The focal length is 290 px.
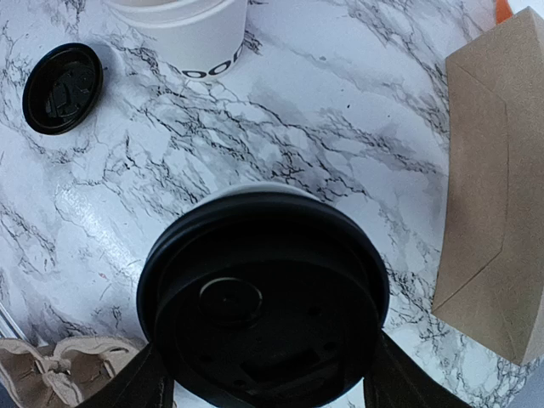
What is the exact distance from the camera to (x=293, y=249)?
71 millimetres

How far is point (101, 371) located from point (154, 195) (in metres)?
0.181

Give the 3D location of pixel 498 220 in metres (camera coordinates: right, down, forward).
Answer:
(0.176, 0.014, 0.172)

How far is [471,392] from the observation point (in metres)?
0.245

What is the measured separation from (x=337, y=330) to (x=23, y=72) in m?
0.368

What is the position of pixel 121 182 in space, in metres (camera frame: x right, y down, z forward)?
(-0.123, -0.016, 0.230)

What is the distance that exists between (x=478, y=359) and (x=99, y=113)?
0.479m

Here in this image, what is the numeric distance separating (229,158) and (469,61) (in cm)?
23.6

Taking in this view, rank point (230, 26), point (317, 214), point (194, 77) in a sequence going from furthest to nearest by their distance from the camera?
point (194, 77) > point (230, 26) > point (317, 214)

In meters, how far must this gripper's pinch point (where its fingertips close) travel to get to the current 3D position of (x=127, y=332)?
0.199

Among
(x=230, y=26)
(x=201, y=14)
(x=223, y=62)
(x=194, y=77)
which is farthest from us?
(x=194, y=77)

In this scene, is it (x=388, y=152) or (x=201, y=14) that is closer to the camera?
(x=201, y=14)

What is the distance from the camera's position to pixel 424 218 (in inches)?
9.40

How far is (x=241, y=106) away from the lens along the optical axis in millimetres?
232

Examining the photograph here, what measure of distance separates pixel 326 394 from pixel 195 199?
17.9 cm

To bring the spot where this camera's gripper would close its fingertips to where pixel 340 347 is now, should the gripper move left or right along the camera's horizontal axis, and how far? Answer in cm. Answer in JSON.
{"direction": "right", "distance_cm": 2.3}

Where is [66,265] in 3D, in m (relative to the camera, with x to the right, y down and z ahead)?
(-0.186, 0.060, 0.228)

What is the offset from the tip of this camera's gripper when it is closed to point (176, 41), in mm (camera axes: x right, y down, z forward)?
(-51, -143, 51)

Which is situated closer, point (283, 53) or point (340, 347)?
point (340, 347)

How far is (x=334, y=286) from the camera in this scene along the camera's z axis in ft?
0.239

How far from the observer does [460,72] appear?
0.710 feet

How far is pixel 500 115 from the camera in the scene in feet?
0.561

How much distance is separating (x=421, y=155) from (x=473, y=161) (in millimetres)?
50

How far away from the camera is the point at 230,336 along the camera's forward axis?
0.258ft

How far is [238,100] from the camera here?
0.232 meters

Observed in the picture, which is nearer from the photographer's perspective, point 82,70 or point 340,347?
point 340,347

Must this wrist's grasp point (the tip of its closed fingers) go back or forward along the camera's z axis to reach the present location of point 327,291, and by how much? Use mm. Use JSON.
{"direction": "back", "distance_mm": 20}
